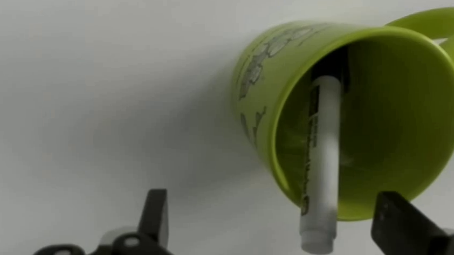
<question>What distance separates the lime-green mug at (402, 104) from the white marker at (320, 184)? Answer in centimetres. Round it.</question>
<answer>7cm</answer>
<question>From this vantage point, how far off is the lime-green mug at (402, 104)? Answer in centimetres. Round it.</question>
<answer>About 19cm from the camera.</answer>
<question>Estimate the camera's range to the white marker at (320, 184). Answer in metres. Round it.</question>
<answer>It's roughly 0.17m from the lens.</answer>
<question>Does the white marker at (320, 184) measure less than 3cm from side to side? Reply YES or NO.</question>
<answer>YES.</answer>
